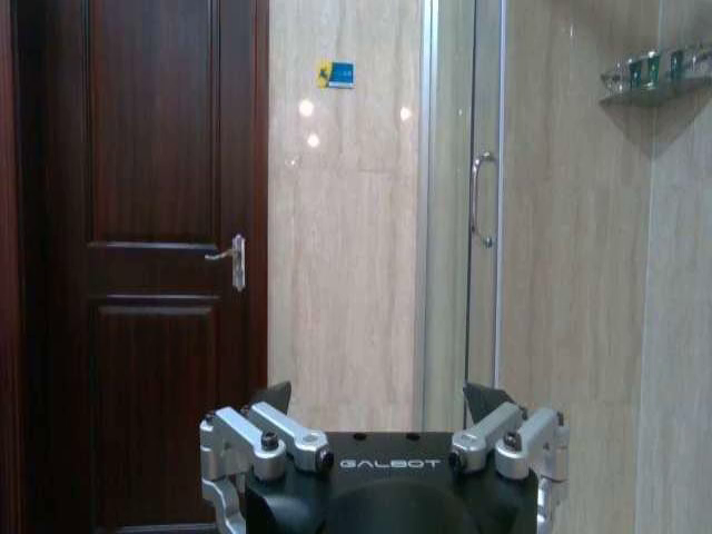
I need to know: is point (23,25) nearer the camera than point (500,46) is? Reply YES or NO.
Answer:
NO
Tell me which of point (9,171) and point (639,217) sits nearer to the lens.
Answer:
Point (9,171)
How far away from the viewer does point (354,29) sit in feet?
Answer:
Approx. 4.1 feet
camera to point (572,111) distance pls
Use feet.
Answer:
Approx. 4.4 feet
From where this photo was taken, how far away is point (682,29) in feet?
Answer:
Approx. 4.1 feet
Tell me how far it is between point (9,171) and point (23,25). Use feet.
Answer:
Approx. 1.2 feet
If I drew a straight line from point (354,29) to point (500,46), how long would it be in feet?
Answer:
Approx. 2.0 feet
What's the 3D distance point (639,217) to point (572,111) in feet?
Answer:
Approx. 1.3 feet
